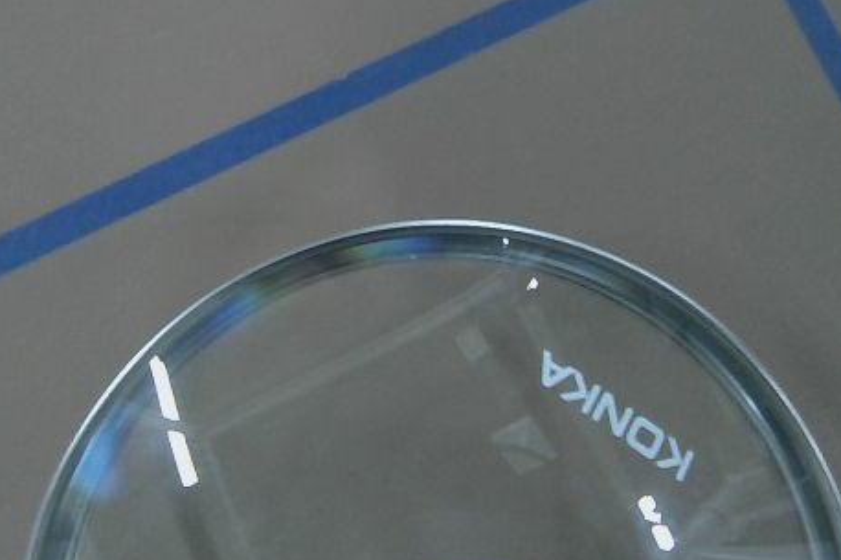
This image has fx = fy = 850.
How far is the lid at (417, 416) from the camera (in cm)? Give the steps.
Actual size ≈ 16.7 cm
Opposite edges: (89, 416), (797, 416)
Size in the image = 797 - 89 = 708 px
Depth = focal length * actual size / size in the image = 850 * 16.7 / 708 = 20.0 cm
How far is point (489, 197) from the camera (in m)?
0.241
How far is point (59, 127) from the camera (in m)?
0.234
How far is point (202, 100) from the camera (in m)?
0.238
